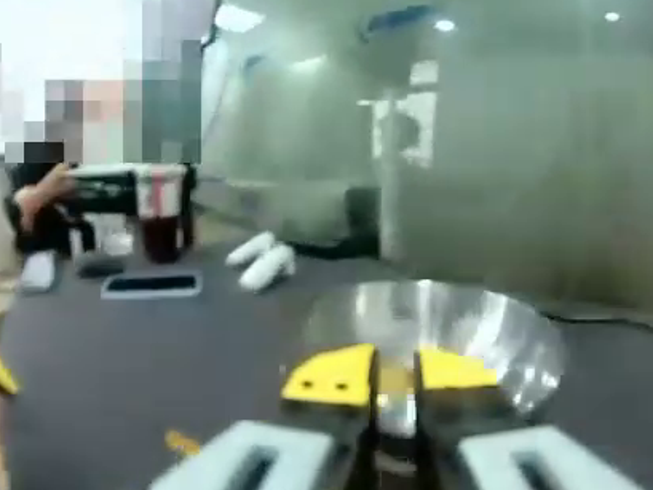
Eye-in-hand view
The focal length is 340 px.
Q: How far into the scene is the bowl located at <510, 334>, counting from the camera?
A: ~8.9 in
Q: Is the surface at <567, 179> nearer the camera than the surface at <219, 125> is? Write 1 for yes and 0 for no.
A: 1
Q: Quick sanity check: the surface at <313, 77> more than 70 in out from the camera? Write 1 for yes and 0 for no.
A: 0
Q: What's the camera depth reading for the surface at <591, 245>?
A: ~16.1 in
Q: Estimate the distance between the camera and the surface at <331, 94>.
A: ~30.8 in
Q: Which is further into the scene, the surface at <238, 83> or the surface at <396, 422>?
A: The surface at <238, 83>
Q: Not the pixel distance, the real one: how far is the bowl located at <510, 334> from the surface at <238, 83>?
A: ~48.0 in
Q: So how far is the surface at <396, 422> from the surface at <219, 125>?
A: ~53.3 in
